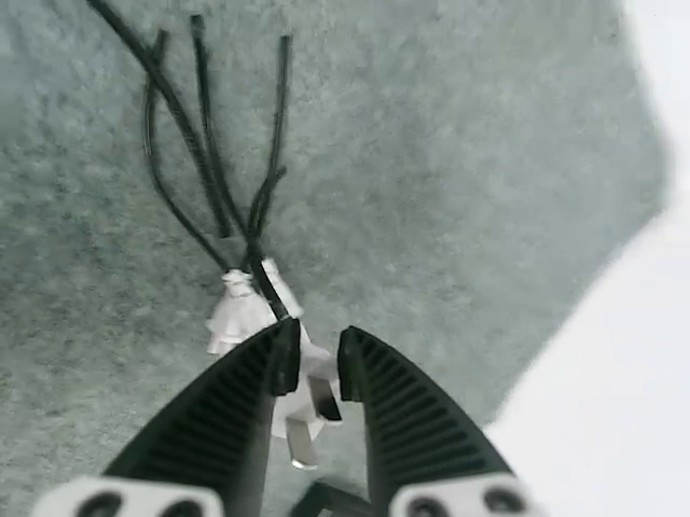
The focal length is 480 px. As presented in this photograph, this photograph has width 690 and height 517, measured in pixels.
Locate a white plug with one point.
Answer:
(305,377)

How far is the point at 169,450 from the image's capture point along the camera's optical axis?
84 millimetres

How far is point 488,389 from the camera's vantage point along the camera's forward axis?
447 mm

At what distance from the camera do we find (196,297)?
277 mm

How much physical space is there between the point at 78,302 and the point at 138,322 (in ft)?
0.103

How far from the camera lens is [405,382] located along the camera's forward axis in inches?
4.24

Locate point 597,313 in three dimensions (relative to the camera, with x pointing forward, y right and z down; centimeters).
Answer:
(48.7, 24.2, 5.4)

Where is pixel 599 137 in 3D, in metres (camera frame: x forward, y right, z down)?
(0.427, 0.214, -0.107)

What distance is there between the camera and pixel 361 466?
0.383 m

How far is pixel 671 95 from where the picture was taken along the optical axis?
1.454 feet

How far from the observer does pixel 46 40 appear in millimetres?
210

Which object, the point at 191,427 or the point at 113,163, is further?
the point at 113,163

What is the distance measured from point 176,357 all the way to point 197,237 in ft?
0.234

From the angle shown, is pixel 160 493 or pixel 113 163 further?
pixel 113 163

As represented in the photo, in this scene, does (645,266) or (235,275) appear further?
(645,266)

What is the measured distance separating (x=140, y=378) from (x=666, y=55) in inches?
18.81

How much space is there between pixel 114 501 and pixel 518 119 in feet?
1.203

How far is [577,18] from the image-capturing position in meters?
0.374
